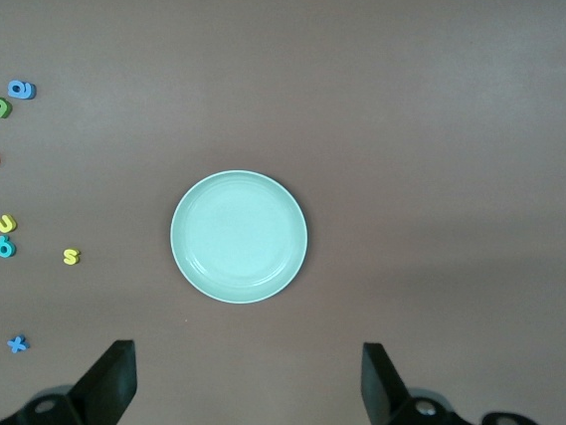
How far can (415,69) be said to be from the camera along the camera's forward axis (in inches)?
21.21

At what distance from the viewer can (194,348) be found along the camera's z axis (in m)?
0.616

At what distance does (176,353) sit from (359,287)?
312mm

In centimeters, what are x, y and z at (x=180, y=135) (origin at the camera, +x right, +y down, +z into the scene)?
(-14.9, -11.2, 55.8)

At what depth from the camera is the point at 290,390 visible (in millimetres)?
625

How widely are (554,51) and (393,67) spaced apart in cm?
22.3

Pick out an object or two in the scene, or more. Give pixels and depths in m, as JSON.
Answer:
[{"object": "green plate", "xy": [239, 236], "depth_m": 0.578}]

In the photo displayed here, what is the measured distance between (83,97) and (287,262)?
384mm

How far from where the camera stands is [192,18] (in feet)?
1.740

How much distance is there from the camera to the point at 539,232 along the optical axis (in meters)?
0.576

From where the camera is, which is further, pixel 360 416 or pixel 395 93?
pixel 360 416

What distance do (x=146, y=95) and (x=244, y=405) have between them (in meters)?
0.512

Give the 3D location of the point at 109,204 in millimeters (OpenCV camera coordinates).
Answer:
(-262, -12, 577)

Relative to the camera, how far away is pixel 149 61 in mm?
541

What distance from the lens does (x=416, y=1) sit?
524 millimetres

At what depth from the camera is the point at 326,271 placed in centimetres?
59.0

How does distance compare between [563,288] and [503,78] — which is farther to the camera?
[563,288]

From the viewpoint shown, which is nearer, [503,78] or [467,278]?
[503,78]
